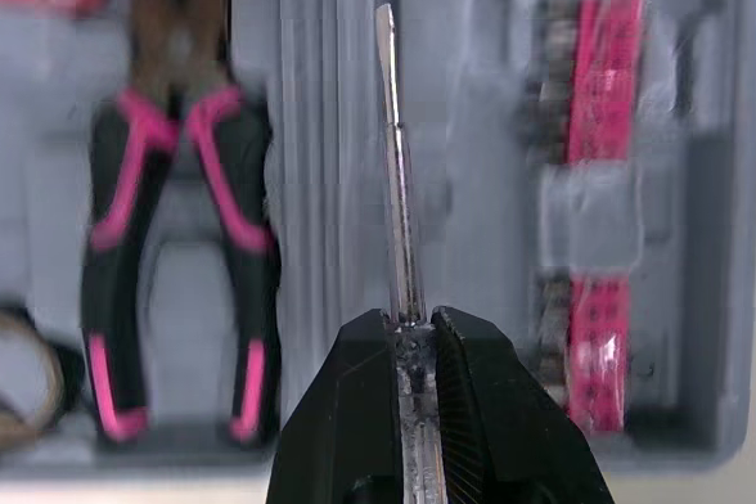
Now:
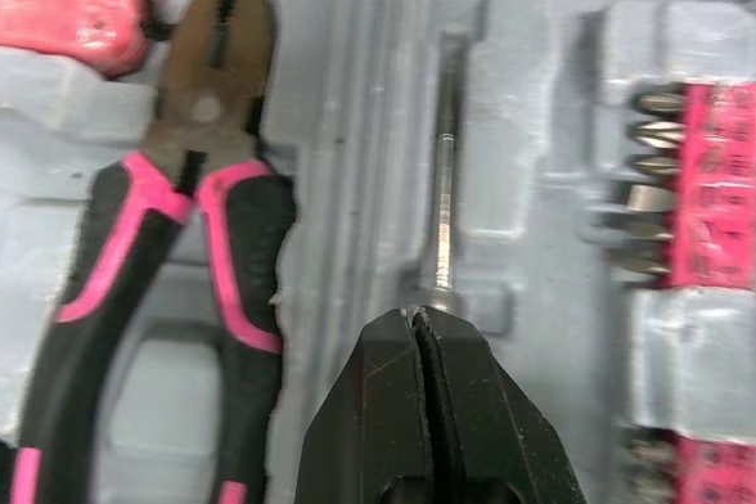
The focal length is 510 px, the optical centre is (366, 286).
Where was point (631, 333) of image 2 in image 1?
[538, 201]
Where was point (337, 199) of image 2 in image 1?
[303, 116]
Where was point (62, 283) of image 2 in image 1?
[88, 209]
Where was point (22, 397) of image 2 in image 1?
[78, 302]
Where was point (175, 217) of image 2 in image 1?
[170, 144]
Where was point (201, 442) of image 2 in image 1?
[222, 319]
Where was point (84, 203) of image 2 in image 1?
[89, 139]
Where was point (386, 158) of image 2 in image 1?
[339, 77]
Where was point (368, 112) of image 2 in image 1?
[320, 36]
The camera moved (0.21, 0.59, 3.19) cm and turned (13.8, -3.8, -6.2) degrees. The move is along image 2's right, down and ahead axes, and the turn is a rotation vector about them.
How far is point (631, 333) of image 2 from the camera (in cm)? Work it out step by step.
Same point in image 1: (538, 201)
Lens distortion: small
Without the rotation = (538, 201) rotated by (-13.8, 3.8, 6.2) degrees = (577, 345)
Disparity in x = 577 - 631 = -54 px
Pixels from centre = 577 - 366 = 211 px
Depth = (focal length * move right - pixels from centre * move ahead) / disparity = (510 * 0.21 - 211 * 3.19) / (-54) = (107.1 - 673.09) / (-54) = -565.99 / (-54) = 10.5 cm
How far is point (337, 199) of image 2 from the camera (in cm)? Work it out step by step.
Same point in image 1: (303, 116)
Lens distortion: small
Without the rotation = (303, 116) rotated by (-13.8, 3.8, 6.2) degrees = (351, 241)
Disparity in y = 241 - 199 = 42 px
Pixels from centre = 241 - 286 = -45 px
Depth = (focal length * move down - pixels from centre * move ahead) / disparity = (510 * 0.59 - (-45) * 3.19) / 42 = (300.9 - (-143.55)) / 42 = 444.45 / 42 = 10.6 cm
